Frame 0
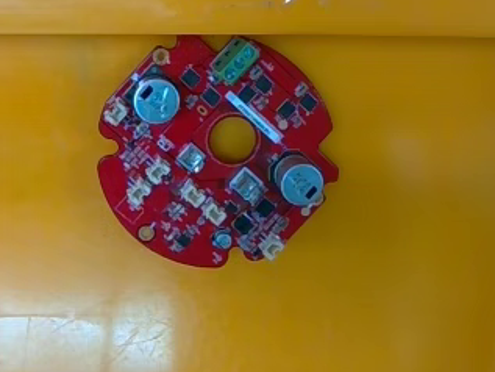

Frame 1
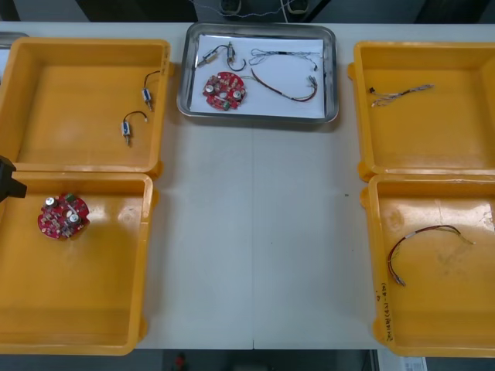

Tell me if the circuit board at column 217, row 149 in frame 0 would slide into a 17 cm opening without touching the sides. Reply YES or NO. YES.
